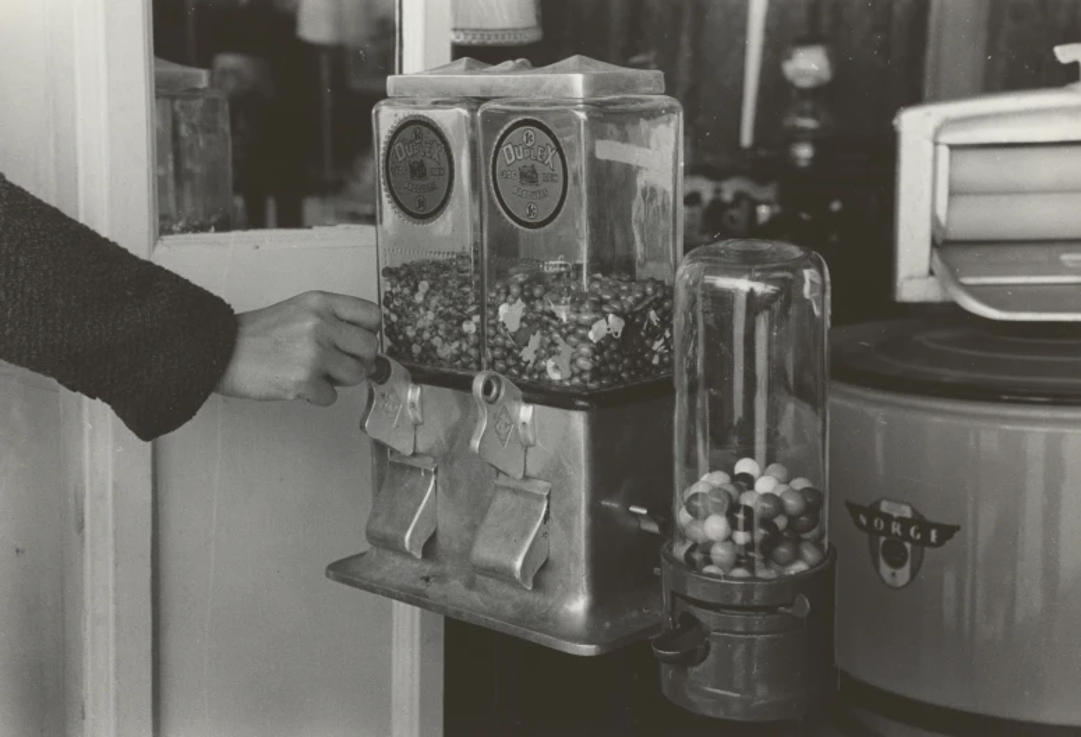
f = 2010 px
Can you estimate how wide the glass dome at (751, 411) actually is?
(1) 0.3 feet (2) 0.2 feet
1

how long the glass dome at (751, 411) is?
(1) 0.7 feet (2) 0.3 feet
1

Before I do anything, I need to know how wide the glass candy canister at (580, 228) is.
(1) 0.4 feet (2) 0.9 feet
1

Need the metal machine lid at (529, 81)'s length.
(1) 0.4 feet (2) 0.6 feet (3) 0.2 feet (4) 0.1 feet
2

